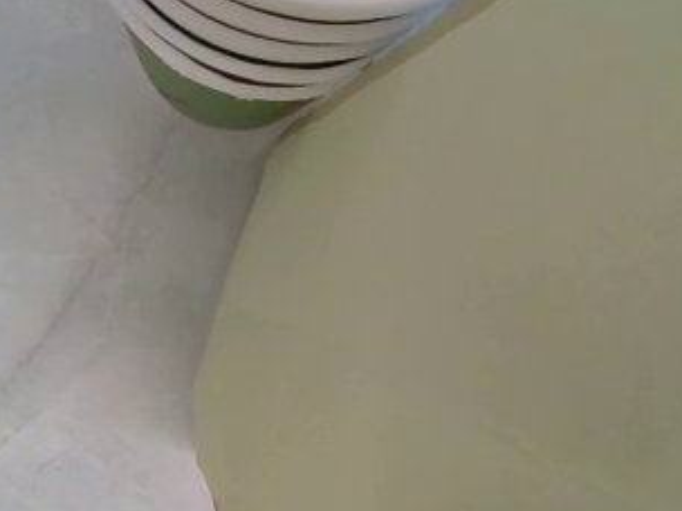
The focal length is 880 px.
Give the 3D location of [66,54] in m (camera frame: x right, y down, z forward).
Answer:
(-0.092, -0.067, 0.303)

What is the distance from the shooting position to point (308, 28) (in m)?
0.160

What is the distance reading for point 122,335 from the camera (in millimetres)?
302

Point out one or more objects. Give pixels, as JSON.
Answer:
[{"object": "cream bag wall", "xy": [505, 451]}]

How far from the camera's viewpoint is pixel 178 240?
0.308 m

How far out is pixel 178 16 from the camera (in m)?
0.176

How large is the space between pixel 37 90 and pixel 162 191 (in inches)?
2.07

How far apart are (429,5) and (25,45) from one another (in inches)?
7.54

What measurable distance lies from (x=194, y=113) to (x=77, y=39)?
5.3 centimetres

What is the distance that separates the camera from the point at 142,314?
0.304 m

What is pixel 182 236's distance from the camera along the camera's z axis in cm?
30.8

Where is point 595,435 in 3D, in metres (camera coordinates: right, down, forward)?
(0.020, 0.014, 0.067)

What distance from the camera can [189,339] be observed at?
12.07 inches

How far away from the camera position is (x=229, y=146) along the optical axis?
0.313 m
